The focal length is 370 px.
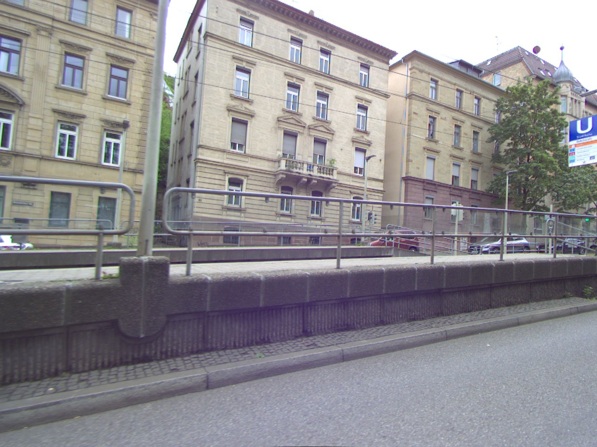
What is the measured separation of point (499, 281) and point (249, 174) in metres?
19.3

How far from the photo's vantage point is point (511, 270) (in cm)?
637

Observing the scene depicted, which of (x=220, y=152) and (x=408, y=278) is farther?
(x=220, y=152)

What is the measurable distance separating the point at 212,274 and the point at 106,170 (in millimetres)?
19039

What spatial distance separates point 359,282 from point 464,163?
3350 cm

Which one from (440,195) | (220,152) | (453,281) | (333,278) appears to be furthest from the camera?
(440,195)

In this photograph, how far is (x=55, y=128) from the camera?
19324 millimetres

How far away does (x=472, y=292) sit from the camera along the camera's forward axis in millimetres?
5917

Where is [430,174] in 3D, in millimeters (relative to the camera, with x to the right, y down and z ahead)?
(11739, -4157, 32116)

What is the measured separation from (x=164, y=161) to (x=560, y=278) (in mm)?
37379

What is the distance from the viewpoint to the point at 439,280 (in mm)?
5480

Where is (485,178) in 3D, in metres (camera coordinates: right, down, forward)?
(18.53, -4.31, 35.59)

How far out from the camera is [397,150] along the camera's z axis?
3177cm

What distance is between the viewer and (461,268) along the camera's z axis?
5.76 meters

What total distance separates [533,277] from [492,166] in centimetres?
3342

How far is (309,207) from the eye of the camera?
26.2 metres

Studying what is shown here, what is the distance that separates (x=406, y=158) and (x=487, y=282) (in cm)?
2610

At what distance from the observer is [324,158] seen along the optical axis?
26.7 m

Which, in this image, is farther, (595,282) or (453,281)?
(595,282)

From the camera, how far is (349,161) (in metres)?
27.8

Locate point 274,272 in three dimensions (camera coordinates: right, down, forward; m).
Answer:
(-0.28, 0.55, 4.29)

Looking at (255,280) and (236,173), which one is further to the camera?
(236,173)

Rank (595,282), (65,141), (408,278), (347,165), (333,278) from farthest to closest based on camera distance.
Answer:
(347,165) > (65,141) > (595,282) > (408,278) > (333,278)
